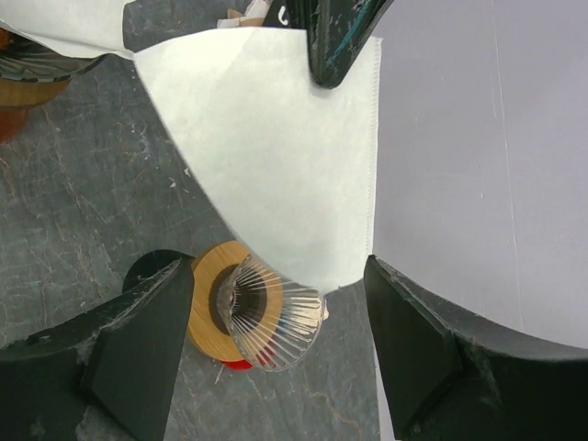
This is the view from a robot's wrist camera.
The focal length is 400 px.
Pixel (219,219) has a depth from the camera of 498 millimetres.
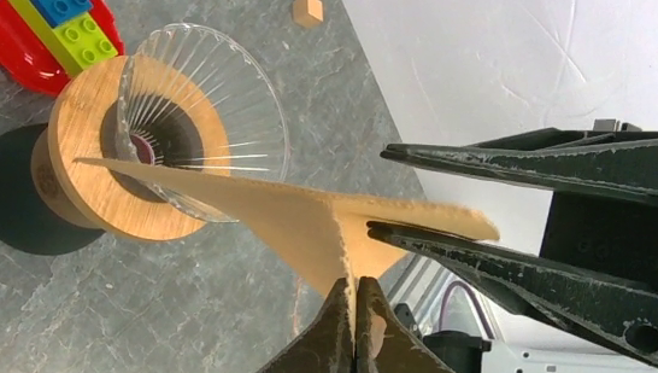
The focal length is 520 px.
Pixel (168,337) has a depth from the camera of 426 millimetres.
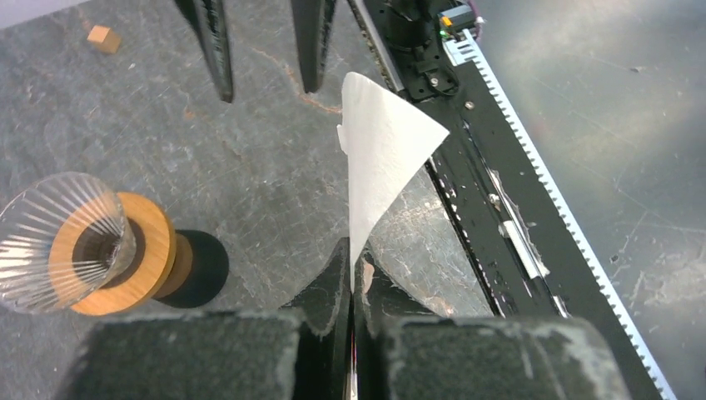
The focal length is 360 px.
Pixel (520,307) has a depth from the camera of 397 millimetres.
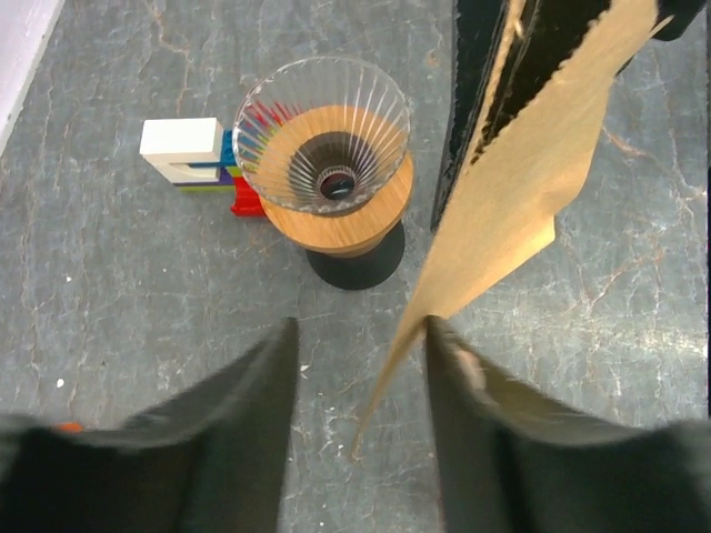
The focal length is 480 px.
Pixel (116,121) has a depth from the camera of 512 millimetres.
